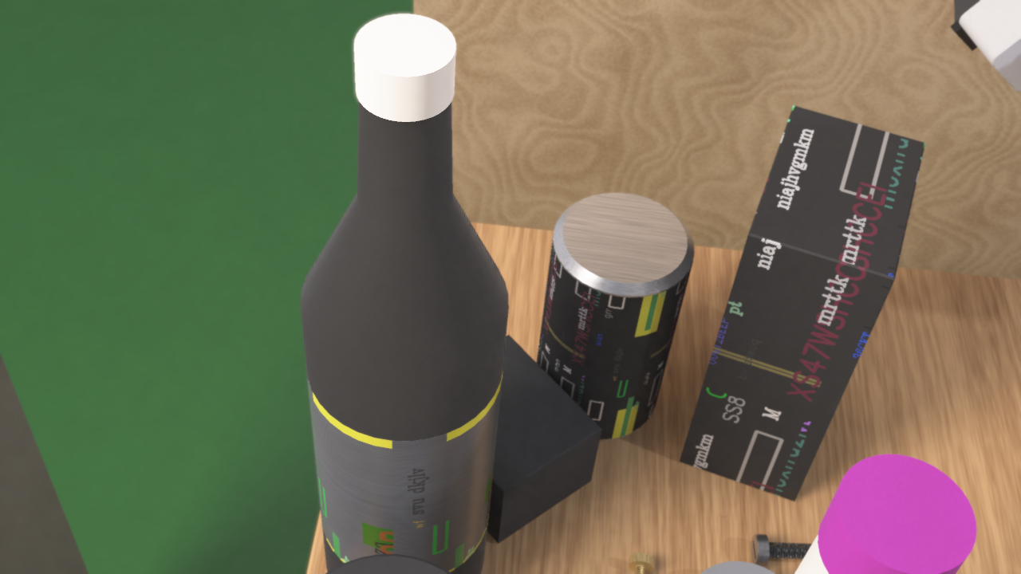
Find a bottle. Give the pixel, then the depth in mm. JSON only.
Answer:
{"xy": [404, 324], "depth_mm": 412}

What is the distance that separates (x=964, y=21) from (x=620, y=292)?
0.263m

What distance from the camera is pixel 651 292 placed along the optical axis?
1.795 ft

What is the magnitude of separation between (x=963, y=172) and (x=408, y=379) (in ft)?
2.170

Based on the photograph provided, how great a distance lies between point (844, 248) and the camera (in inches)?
19.70

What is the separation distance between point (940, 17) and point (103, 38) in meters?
1.441

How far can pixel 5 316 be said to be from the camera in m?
1.542

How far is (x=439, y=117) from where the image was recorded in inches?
14.56

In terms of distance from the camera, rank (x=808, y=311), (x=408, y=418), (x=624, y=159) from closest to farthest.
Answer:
(x=408, y=418), (x=808, y=311), (x=624, y=159)

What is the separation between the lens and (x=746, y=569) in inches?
22.43

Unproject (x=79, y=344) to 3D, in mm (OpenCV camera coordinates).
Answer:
(-537, 71, 1521)

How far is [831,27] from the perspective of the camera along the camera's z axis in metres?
0.856

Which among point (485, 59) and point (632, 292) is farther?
point (485, 59)

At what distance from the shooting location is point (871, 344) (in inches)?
27.22

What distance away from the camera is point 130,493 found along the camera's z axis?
138.5cm

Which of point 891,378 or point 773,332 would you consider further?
point 891,378

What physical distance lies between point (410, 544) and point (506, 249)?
255 mm

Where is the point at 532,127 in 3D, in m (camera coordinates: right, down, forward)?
(0.017, -0.123, 0.947)

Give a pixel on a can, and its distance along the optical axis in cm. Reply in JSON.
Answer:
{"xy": [614, 305], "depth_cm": 55.1}
